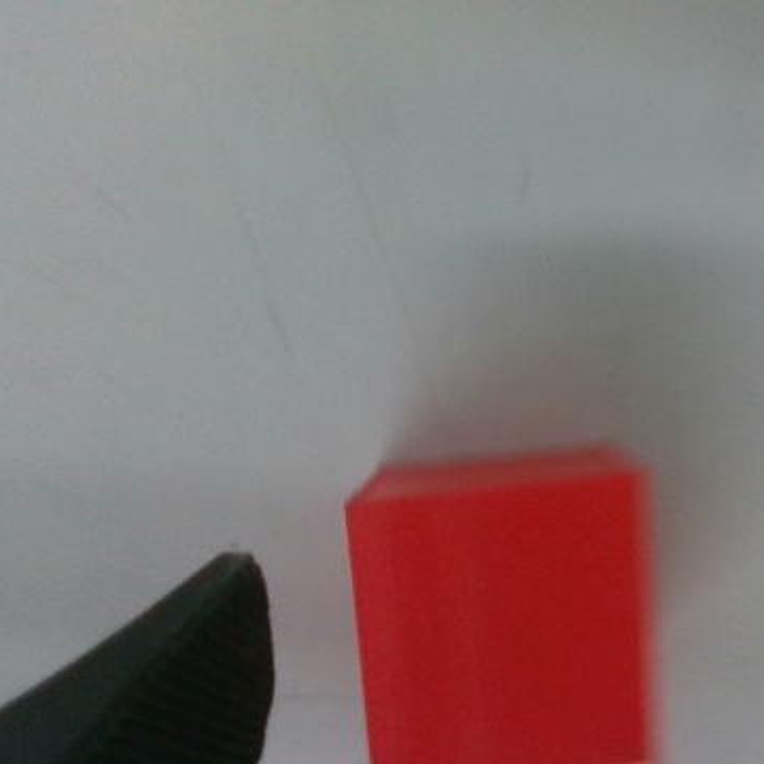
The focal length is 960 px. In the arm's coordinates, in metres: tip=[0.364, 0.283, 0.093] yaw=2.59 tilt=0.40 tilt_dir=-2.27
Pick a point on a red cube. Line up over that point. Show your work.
Red cube: at (535, 624)
Going straight down, the gripper lands at: (525, 594)
Error right in the picture ≈ 0.001 m
Error up in the picture ≈ -0.005 m
Picture right, in the arm's axes = (cos(yaw), sin(yaw)) = (cos(2.59), sin(2.59)) = (-0.852, 0.524)
Picture up, in the arm's axes = (-sin(yaw), cos(yaw)) = (-0.524, -0.852)
Move = error right × picture right + error up × picture up = 0.001 × (-0.852, 0.524) + (-0.005) × (-0.524, -0.852) = (0.002, 0.005) m
Target = tip + move = (0.364, 0.283) + (0.002, 0.005) = (0.366, 0.288) m
Distance to move = √(0.002² + 0.005²) = 0.005 m
Lined up before the move (within 0.02 m)? 0.005 < 0.02, so yes
